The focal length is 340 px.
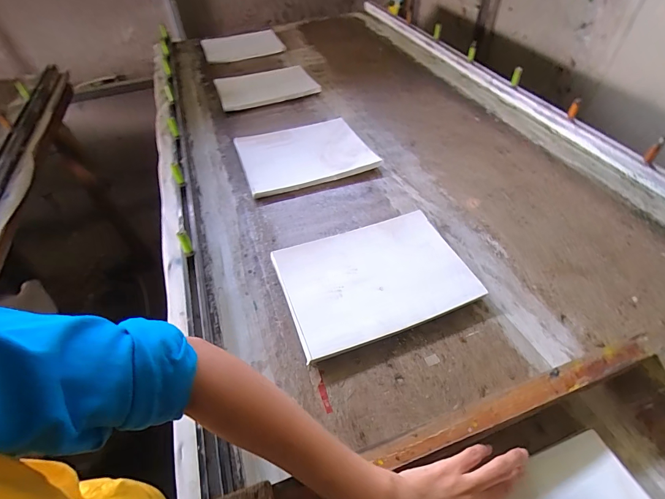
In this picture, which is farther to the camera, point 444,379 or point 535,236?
point 535,236

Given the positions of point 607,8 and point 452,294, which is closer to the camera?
point 452,294

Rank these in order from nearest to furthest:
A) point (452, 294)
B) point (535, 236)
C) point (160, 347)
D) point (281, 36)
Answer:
point (160, 347) < point (452, 294) < point (535, 236) < point (281, 36)

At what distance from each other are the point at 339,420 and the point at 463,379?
6.32 inches

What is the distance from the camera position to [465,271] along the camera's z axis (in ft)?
1.689

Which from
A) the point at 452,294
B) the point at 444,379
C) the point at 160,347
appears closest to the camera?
the point at 160,347

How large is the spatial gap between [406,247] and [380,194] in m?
0.164

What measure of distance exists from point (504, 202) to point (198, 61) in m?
1.102

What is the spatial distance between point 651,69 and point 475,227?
0.863 meters

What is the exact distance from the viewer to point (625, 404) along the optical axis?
40.5 centimetres

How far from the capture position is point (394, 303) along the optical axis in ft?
1.581

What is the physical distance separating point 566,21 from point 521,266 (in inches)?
44.18

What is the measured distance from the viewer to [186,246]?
0.520m

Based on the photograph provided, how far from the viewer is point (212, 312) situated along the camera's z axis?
0.497 metres

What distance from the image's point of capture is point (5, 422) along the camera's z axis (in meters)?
0.169

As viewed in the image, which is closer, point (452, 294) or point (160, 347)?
point (160, 347)

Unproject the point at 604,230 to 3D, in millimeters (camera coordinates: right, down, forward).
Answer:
(464, -32, 593)

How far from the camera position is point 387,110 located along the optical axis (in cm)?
88.3

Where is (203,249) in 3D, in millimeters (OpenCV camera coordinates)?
(-219, -1, 583)

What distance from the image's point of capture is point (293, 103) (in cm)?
92.8

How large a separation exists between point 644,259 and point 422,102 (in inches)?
24.17

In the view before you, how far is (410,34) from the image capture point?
49.39 inches

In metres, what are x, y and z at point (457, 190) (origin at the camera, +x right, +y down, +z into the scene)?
(0.243, -0.114, 0.673)
